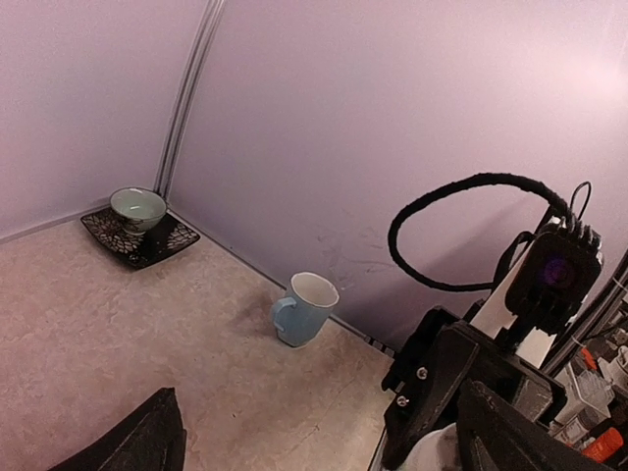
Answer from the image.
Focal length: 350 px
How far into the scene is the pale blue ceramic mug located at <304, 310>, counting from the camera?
about 0.520 m

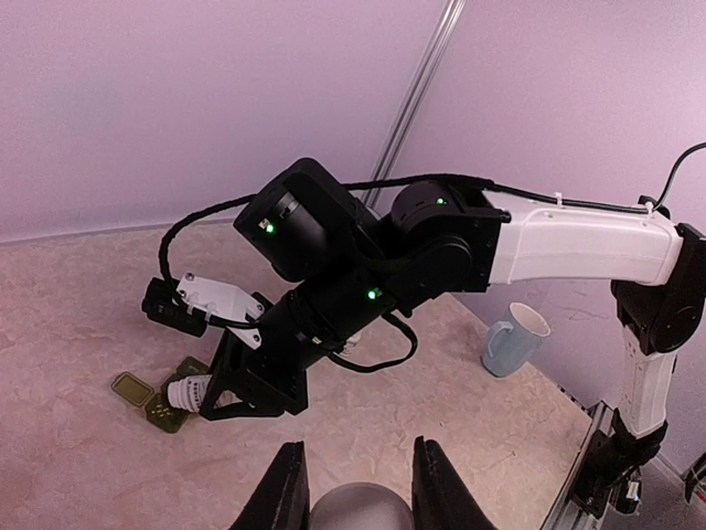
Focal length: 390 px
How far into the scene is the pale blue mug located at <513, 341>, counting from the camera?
about 0.570 m

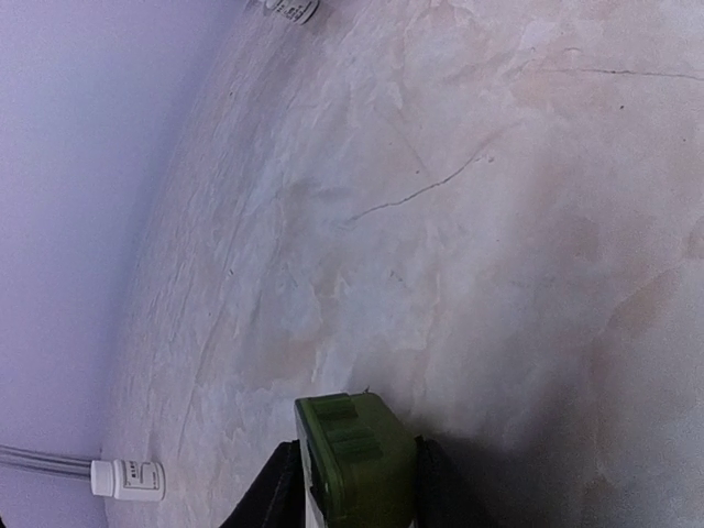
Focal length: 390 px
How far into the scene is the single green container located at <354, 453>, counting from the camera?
about 0.078 m

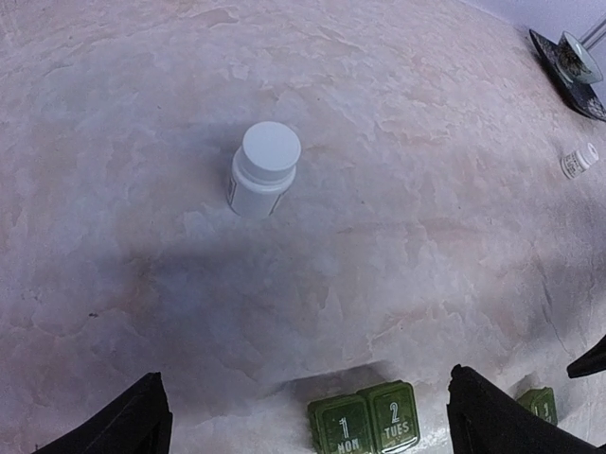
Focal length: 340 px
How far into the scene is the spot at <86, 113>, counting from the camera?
about 0.194 m

